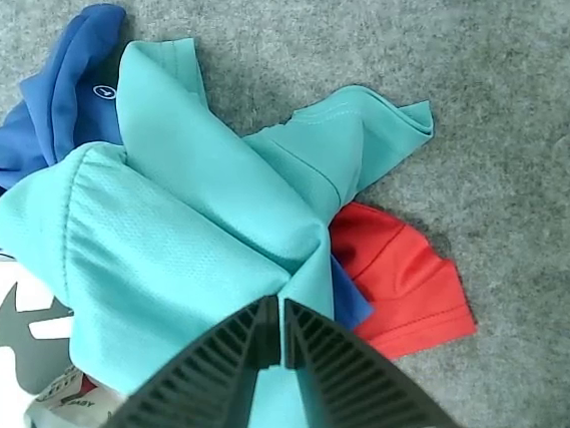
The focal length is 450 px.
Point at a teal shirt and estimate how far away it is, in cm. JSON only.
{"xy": [159, 233], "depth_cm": 15.6}
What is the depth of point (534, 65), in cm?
24.5
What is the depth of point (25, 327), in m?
0.173
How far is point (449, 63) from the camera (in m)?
0.250
